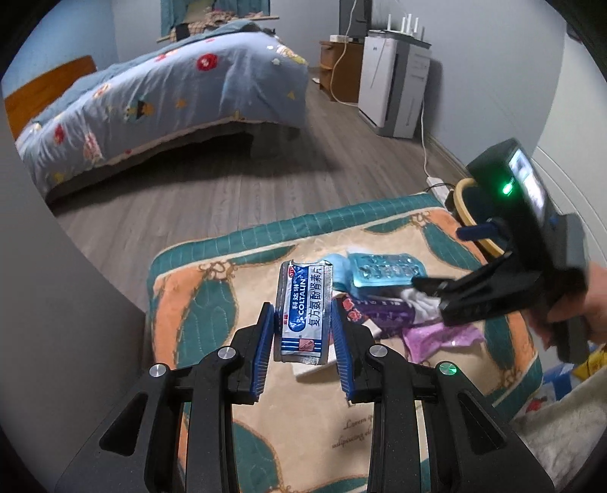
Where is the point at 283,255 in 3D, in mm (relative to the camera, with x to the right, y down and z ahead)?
(-29, 7, 316)

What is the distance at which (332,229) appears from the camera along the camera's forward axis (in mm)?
341

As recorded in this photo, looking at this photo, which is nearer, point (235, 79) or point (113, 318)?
point (113, 318)

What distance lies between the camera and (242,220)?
2.269 ft

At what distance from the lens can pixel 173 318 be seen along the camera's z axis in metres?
0.252

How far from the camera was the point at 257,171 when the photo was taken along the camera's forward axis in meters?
0.853

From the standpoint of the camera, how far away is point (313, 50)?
2.266 metres

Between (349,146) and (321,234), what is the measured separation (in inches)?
33.28

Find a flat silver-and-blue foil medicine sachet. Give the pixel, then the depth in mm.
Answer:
(304,313), 114 mm

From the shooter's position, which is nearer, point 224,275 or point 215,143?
point 224,275

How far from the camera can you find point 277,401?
207mm

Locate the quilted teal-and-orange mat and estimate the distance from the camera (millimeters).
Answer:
(213, 303), 273 millimeters

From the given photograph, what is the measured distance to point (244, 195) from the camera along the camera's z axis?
2.505 feet

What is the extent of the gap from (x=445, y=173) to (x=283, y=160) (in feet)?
2.468

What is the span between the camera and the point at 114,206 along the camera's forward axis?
29.32 inches

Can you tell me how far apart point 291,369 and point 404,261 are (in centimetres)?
18.5

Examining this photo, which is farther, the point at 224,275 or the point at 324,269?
the point at 224,275

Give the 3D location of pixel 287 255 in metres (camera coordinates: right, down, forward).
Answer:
(-0.022, 0.007, 0.316)

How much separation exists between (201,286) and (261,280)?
81 millimetres
